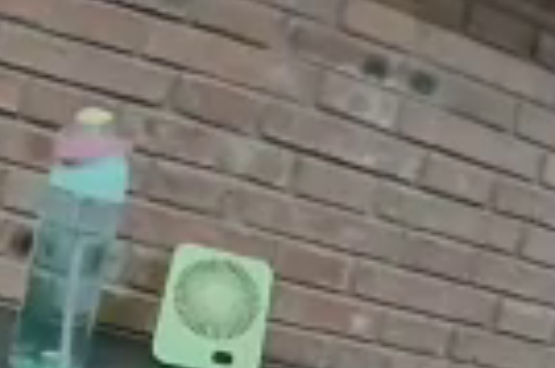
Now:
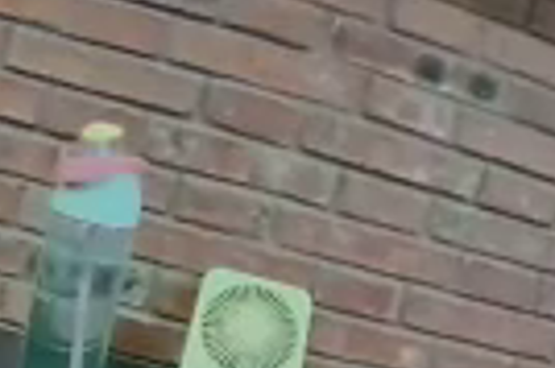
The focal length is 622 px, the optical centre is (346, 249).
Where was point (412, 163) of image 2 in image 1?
[360, 149]
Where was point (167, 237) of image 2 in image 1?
[141, 216]
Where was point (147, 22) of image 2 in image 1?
[123, 21]
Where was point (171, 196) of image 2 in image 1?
[145, 179]
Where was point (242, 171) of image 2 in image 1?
[208, 156]
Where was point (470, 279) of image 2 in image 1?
[413, 253]
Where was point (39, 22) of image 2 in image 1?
[22, 19]
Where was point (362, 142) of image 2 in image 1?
[316, 131]
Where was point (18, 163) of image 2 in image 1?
[2, 148]
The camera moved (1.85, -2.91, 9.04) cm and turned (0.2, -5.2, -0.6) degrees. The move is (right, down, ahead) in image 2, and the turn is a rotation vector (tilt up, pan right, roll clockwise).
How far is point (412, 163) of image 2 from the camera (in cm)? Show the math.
In image 1: (360, 149)
Lens distortion: small
Without the rotation = (360, 149) rotated by (-0.2, 5.2, 0.6) degrees = (418, 151)
Shift in y = 151 - 163 = -12 px
Pixels from centre = 151 - 249 = -98 px
Depth = (focal length · move down - pixels from centre · move ahead) / shift = (622 · (-2.91) - (-98) · 9.04) / (-12) = (-1810.02 - (-885.92)) / (-12) = -924.1 / (-12) = 77.0 cm
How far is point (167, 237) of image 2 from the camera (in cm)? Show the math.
In image 1: (141, 216)
Lens distortion: too large to triangulate
Depth ≈ 74.2 cm
